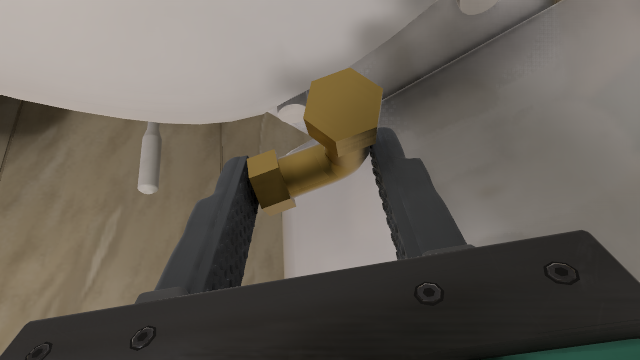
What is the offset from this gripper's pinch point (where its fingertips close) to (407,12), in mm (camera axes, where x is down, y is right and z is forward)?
(-82, 50, 35)

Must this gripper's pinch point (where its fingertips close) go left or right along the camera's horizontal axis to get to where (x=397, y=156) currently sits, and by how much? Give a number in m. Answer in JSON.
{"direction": "right", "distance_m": 0.030}

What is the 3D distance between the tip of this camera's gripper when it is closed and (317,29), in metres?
0.080

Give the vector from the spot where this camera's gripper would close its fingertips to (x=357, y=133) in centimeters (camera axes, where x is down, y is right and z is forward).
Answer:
(-0.6, 1.5, -4.8)

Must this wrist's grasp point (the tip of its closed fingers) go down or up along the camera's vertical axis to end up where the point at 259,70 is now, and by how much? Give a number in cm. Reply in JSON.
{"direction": "up", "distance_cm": 5.7}

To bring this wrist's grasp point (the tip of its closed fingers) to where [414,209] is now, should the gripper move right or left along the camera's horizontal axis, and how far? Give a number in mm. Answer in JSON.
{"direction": "right", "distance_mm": 29}

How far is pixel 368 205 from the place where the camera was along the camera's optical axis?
291 millimetres

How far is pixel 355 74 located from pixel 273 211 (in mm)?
65

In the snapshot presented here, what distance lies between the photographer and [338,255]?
11.61 inches

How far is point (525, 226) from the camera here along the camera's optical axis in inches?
8.47

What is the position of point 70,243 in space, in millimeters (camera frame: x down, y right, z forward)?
(88, -345, 488)

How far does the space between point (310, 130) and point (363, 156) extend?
2.8 centimetres

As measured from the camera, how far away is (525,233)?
214mm

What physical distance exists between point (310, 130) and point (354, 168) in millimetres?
33

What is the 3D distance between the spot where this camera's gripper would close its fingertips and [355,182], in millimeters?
158

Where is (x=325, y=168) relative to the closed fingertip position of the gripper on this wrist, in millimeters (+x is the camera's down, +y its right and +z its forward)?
(3, 6, -13)

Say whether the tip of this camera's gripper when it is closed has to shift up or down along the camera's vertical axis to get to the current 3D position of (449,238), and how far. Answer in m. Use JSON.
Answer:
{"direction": "down", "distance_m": 0.021}

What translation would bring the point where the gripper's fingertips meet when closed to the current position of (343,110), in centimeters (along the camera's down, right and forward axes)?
(-1.4, 1.1, -4.5)

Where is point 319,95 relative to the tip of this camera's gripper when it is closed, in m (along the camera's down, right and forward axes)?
(-0.019, 0.003, -0.043)

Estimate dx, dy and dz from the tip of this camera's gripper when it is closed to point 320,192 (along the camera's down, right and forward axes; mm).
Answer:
(19, 4, 177)
